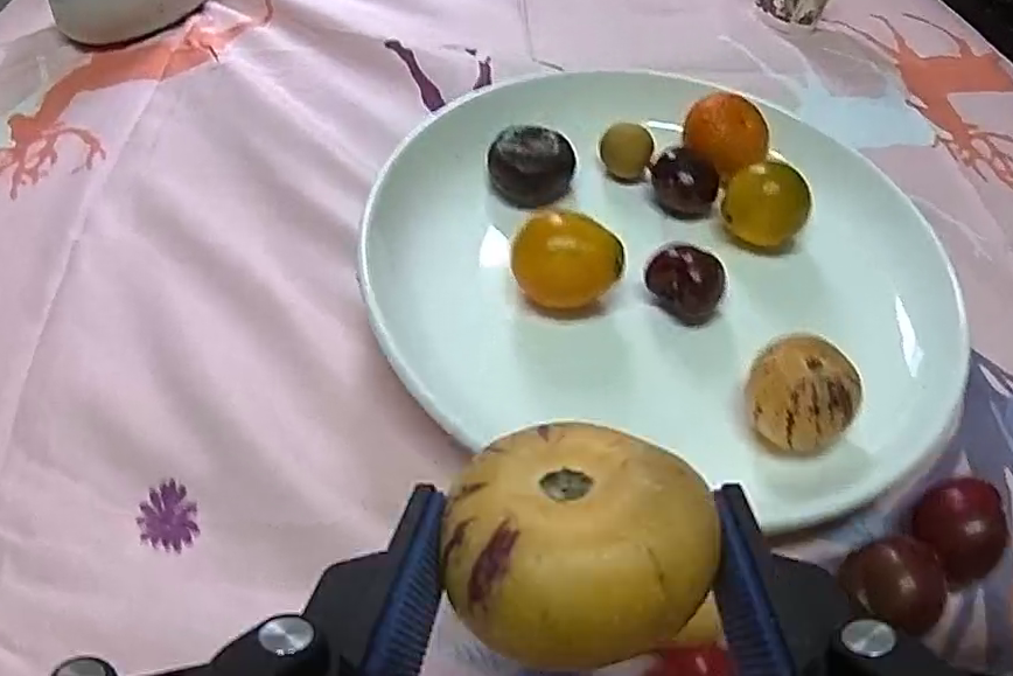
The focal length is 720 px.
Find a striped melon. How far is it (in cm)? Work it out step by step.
Pixel: (801, 390)
Edges: (802, 333), (802, 458)
Size in the image = 458 - 333 = 125 px
Real size ≈ 4.4 cm
Depth = focal length · real size / size in the image = 720 · 4.4 / 125 = 25.3 cm
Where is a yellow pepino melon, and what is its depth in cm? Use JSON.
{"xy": [580, 545], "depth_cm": 9.7}
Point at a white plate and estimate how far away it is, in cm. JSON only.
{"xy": [434, 325], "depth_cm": 26.6}
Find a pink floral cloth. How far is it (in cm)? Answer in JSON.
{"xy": [48, 335], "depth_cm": 25.0}
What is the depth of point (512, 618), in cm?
9.6
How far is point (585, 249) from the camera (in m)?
0.268
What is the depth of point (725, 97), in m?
0.343
